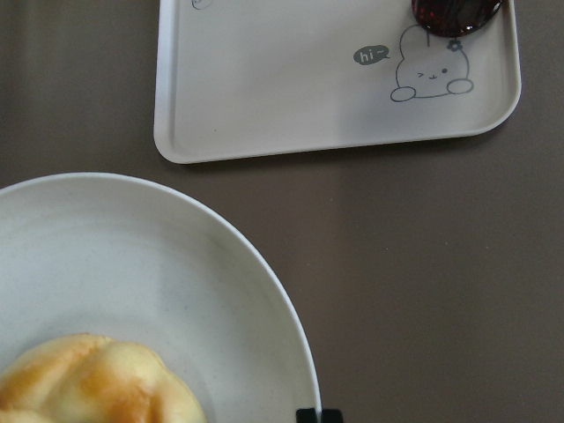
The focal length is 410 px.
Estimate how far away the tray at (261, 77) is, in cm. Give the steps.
Actual span ≈ 30.7 cm
Edges: (156, 81), (520, 81)
Span in the image = 520 − 156 = 364 px
Depth = focal length × actual span / span in the image = 410 × 30.7 / 364 = 34.6 cm
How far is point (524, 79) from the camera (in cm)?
29.1
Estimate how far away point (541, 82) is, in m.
0.287
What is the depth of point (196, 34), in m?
0.392
